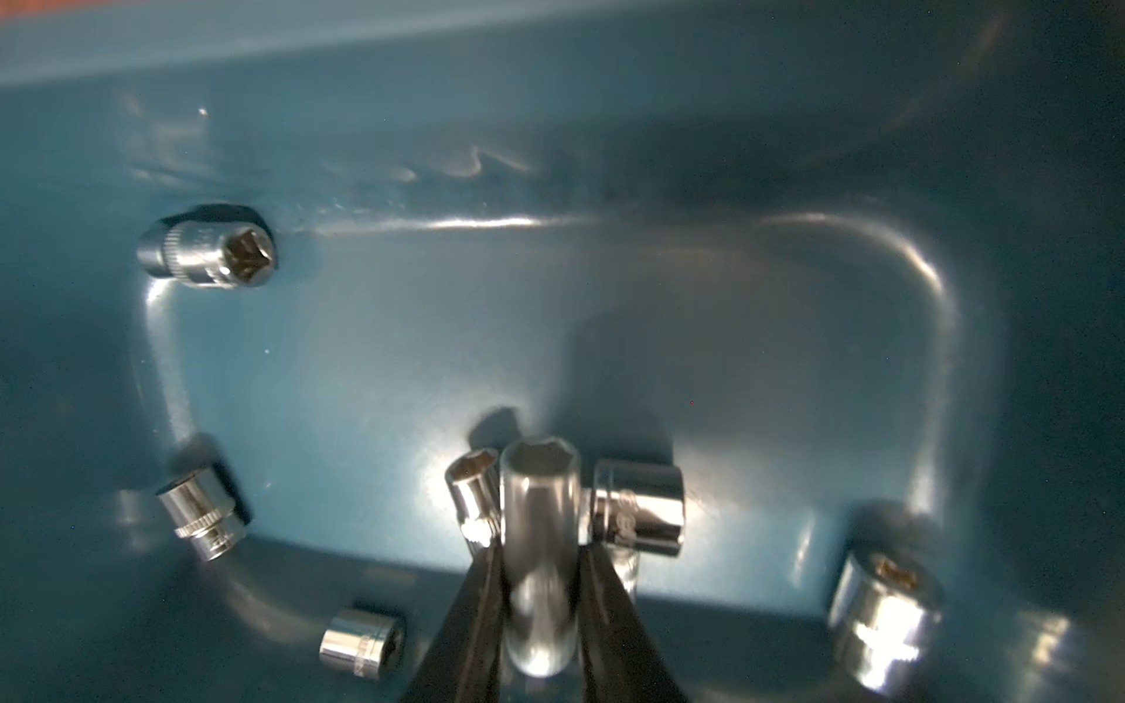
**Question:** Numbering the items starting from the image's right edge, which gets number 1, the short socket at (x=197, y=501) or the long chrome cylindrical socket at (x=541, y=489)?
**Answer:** The long chrome cylindrical socket

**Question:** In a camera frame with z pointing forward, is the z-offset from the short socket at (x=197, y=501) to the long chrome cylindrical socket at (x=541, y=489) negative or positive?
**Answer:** Negative

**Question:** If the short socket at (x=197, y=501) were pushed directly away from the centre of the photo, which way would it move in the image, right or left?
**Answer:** Left

